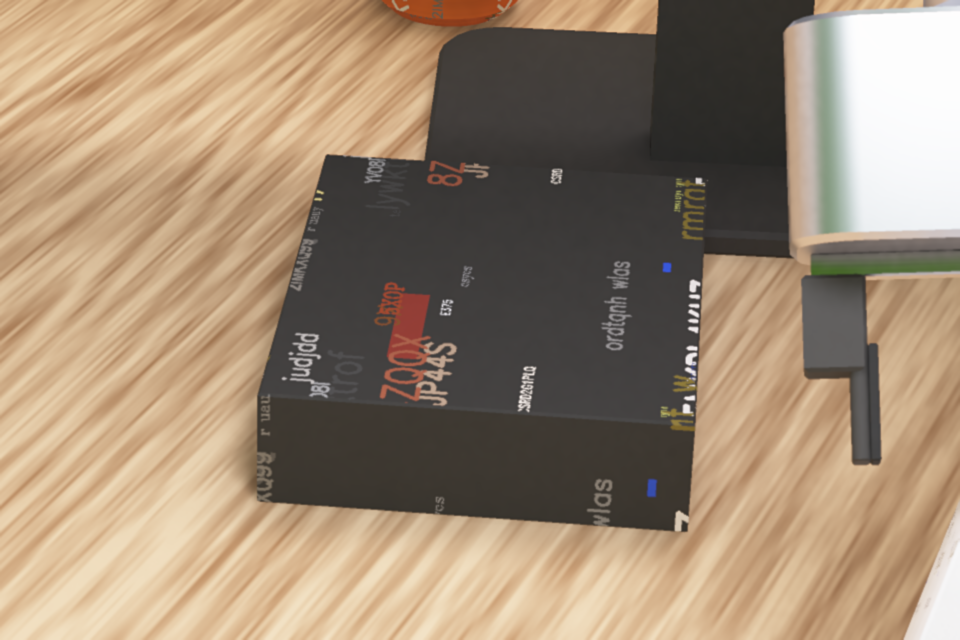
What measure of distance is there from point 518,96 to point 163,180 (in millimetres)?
143

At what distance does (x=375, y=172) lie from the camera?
1.102 meters

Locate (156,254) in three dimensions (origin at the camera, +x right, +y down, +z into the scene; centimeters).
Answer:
(-11.3, -2.3, 112.7)

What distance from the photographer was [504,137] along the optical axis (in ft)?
3.919

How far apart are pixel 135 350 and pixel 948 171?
0.387 meters

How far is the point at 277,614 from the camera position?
93.7 centimetres

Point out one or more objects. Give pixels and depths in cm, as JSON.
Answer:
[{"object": "box", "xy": [489, 345], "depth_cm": 100.0}]

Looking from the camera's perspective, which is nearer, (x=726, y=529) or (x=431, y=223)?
(x=726, y=529)

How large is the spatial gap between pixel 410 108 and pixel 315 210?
0.557 ft

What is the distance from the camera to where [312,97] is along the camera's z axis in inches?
48.93

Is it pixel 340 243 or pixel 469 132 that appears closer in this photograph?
pixel 340 243

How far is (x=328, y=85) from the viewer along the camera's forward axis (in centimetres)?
125.3

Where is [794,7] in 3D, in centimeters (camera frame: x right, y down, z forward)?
(11.2, -11.1, 115.0)

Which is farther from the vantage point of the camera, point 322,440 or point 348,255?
point 348,255

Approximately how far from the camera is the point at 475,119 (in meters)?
1.207

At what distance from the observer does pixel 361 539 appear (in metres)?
0.973

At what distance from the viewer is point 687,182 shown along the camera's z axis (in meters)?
1.102

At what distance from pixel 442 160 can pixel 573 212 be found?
108 mm
